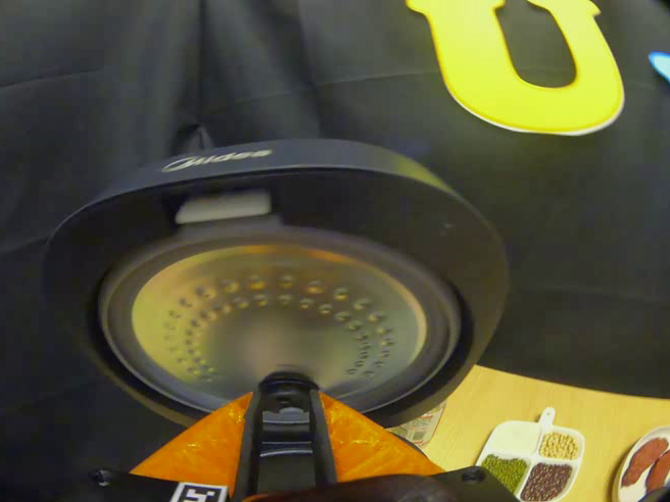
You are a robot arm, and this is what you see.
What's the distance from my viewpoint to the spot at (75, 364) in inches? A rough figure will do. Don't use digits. twenty-one inches
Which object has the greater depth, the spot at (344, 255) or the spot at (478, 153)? the spot at (478, 153)
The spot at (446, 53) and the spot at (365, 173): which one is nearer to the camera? the spot at (365, 173)
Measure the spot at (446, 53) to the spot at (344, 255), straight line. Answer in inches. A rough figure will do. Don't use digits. nineteen inches
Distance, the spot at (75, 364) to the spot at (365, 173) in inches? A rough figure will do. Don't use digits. thirty-three inches
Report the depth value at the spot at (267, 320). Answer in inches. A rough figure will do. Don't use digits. five inches
